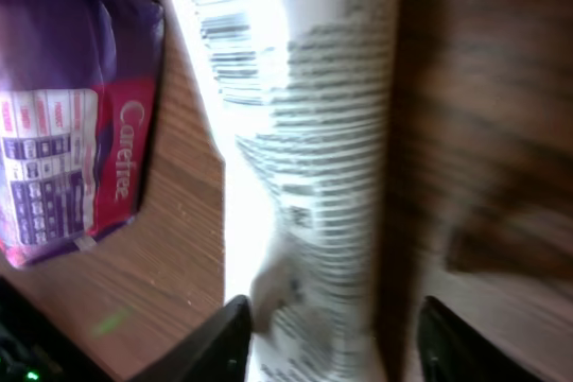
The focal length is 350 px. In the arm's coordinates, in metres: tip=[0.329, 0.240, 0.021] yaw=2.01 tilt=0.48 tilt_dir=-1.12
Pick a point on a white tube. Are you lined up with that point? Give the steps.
White tube: pixel (297, 53)
Spot straight below the gripper: (349, 291)
Offset right in the picture ≈ -0.011 m
Offset up in the picture ≈ 0.067 m
Picture right, in the arm's axes = (cos(yaw), sin(yaw)) = (cos(2.01), sin(2.01)) = (-0.425, 0.905)
Picture up, in the arm's axes = (-sin(yaw), cos(yaw)) = (-0.905, -0.425)
Move = offset right × picture right + offset up × picture up = -0.011 × (-0.425, 0.905) + 0.067 × (-0.905, -0.425) = (-0.056, -0.038) m
Goal = tip + move = (0.329, 0.240) + (-0.056, -0.038) = (0.273, 0.202) m
Distance to move = √((-0.056)² + (-0.038)²) = 0.068 m
Lined up (within 0.02 m)? 0.068 ≥ 0.02, so no
